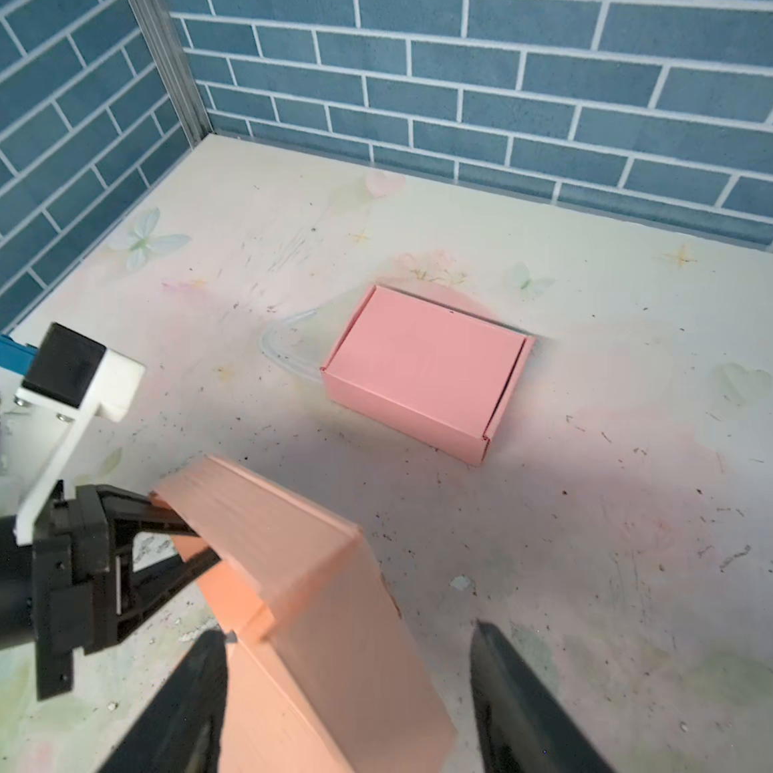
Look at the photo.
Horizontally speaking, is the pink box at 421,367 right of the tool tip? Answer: Yes.
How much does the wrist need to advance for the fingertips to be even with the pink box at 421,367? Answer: Still 11.3 inches.
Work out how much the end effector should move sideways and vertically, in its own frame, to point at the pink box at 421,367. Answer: Go 2.8 inches right and 2.7 inches down.
